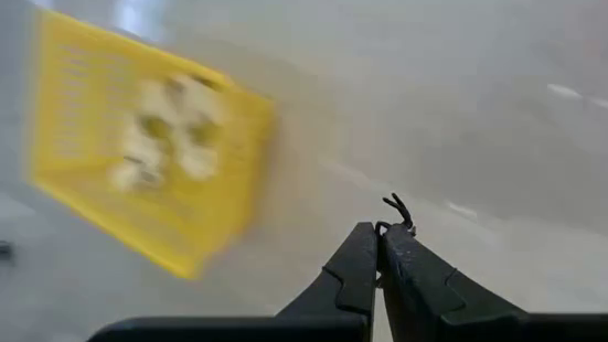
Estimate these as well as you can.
Can the hand, opened 200 millimetres, get around the yellow basket? True or false?
Answer:
true
what is distance of the yellow basket to the camera
Answer:
237 millimetres
